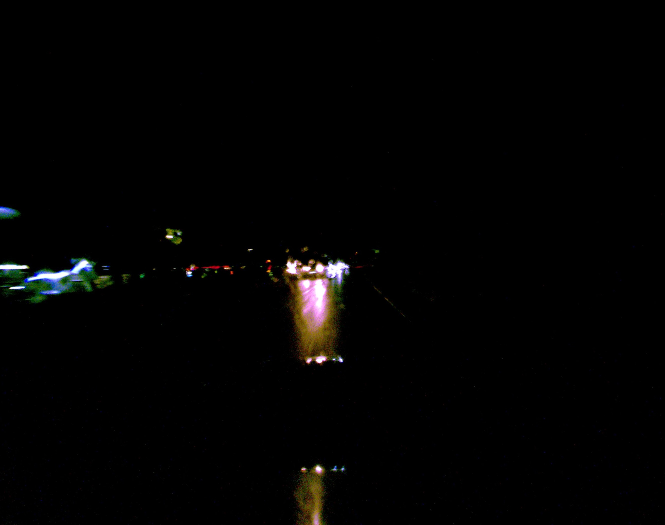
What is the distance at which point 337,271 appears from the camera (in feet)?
165

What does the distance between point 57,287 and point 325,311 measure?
29.5m

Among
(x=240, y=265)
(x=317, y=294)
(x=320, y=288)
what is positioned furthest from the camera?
(x=240, y=265)

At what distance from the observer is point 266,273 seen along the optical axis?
72.0 feet

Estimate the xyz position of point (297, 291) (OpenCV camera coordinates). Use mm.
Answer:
(-2069, 1583, 13033)

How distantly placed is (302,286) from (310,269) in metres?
11.3

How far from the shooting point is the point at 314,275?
26568mm

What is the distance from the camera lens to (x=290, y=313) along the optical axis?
25.0ft

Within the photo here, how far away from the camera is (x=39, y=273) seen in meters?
51.0

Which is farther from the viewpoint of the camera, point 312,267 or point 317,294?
point 312,267

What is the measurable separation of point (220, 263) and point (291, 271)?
93.0 ft

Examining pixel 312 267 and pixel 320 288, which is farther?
pixel 312 267

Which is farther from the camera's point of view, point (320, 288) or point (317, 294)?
point (320, 288)

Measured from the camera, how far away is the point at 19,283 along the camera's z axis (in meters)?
39.7

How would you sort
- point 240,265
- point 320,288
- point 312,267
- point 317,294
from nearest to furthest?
point 317,294 < point 320,288 < point 312,267 < point 240,265

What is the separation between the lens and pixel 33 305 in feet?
91.3

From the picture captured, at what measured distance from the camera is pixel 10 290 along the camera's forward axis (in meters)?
38.7

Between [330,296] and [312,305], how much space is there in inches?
89.7

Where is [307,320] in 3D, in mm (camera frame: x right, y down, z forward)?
(-795, 1591, 6744)

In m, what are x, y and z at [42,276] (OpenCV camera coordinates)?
(-61.01, 3.20, 51.55)

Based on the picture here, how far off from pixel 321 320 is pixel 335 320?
0.37 metres

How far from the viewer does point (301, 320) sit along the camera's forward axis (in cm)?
674

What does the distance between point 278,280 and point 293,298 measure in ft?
34.2
